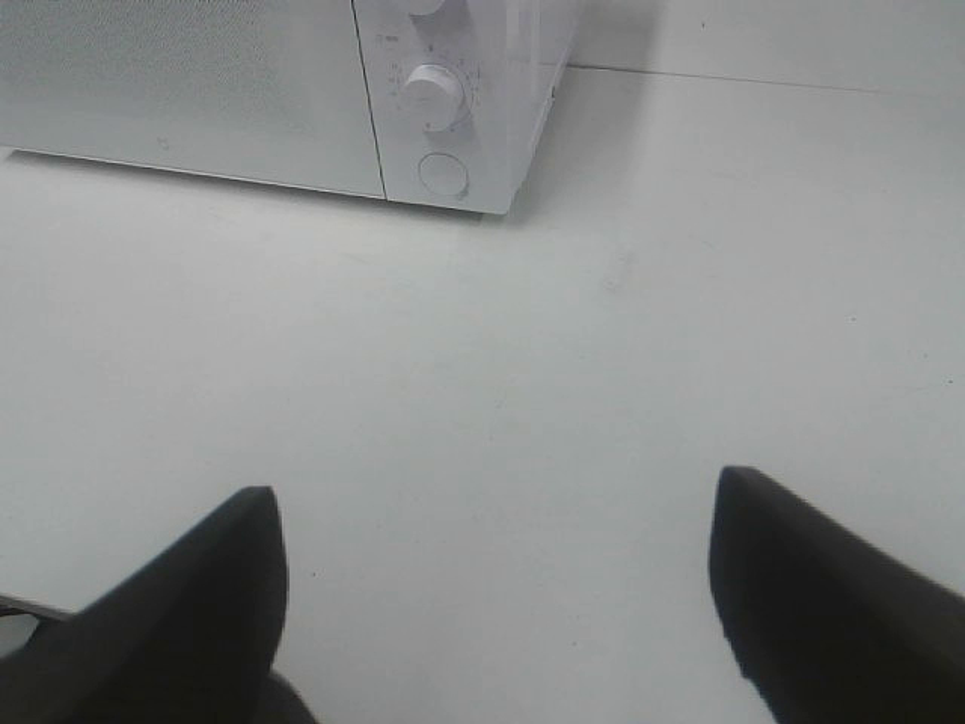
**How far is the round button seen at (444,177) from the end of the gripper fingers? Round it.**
Looks like 42 cm.

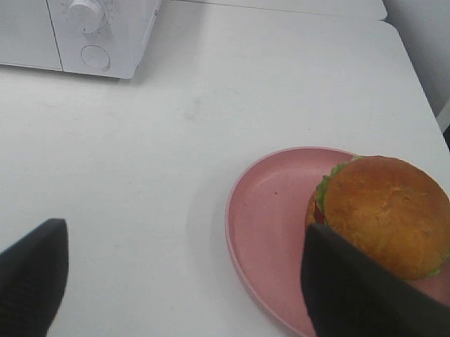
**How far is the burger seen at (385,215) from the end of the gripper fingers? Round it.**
Looks like 23 cm.

